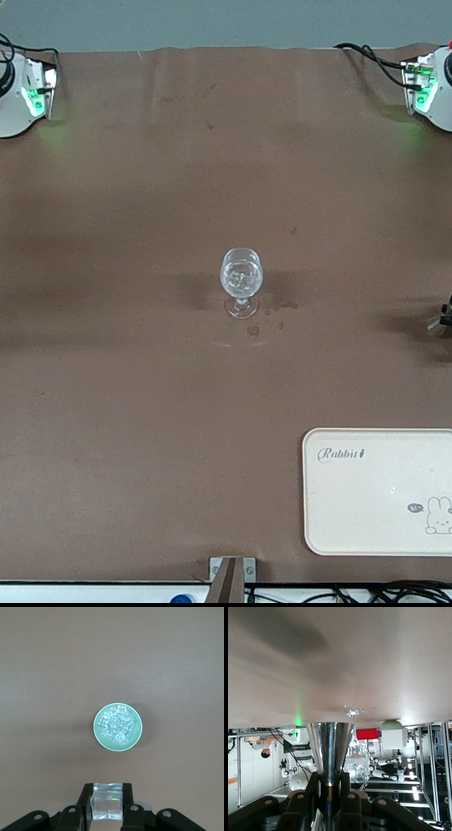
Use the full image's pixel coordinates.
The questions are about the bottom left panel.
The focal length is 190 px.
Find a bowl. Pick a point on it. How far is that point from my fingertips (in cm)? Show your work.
Where the fingertips would meet: at (107, 793), depth ~ 16.4 cm
Bowl: at (101, 741), depth ~ 53.6 cm
Ahead = object depth - fingertip depth = 53.6 - 16.4 = 37.2 cm
Right of the fingertips ~ -4.3 cm
Down from the fingertips ~ -1.4 cm
Straight-line distance = sqrt(ahead**2 + right**2 + down**2) = sqrt(37.2**2 + (-4.3)**2 + (-1.4)**2) = 37.5 cm
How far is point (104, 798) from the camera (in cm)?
13.7
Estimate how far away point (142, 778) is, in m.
0.592
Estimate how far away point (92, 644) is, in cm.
54.3
